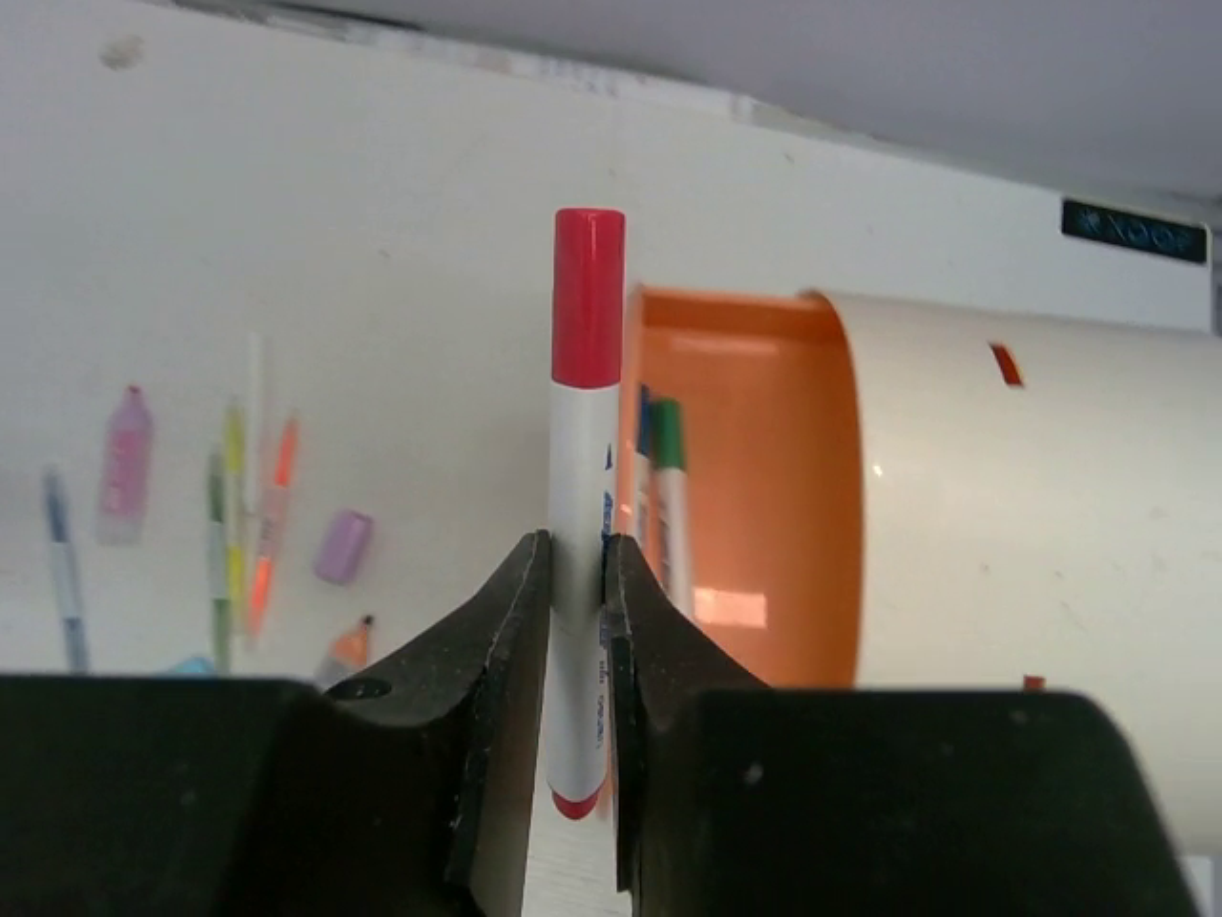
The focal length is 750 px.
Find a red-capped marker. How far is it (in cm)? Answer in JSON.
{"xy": [587, 287], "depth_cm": 12.6}
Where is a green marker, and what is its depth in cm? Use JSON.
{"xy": [663, 411], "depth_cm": 30.6}
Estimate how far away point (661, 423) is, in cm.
30.4
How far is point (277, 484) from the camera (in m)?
0.479
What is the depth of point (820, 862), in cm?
2.9
